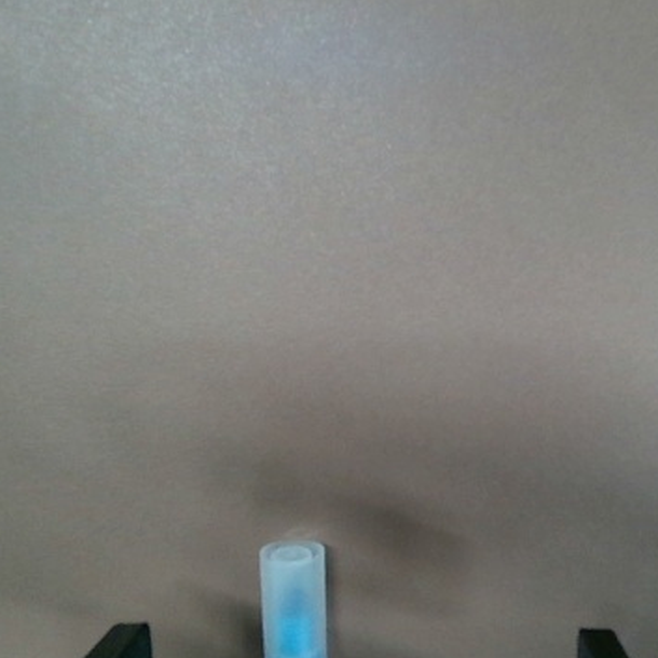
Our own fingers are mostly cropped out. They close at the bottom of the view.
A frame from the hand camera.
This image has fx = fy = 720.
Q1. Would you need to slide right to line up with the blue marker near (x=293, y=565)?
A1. no

